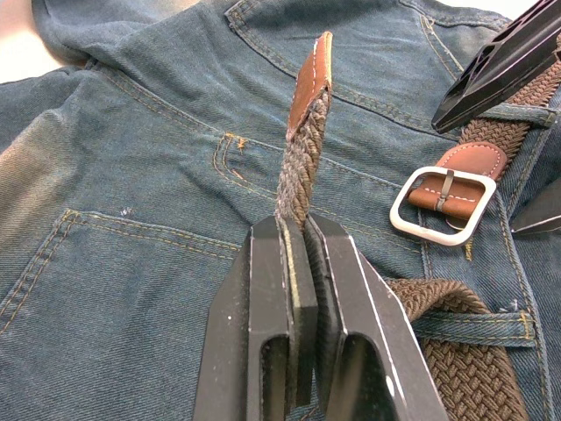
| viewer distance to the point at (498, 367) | 13.6 centimeters |
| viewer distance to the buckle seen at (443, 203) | 18.5 centimeters |
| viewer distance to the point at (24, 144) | 22.6 centimeters |
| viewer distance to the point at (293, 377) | 6.5 centimeters |
